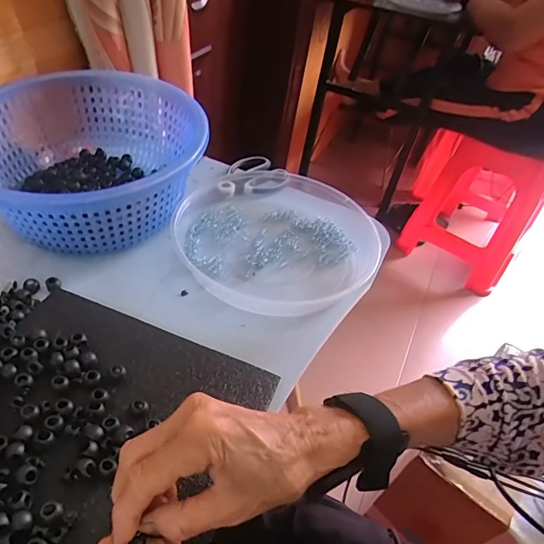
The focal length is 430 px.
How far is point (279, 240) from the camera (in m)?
0.48
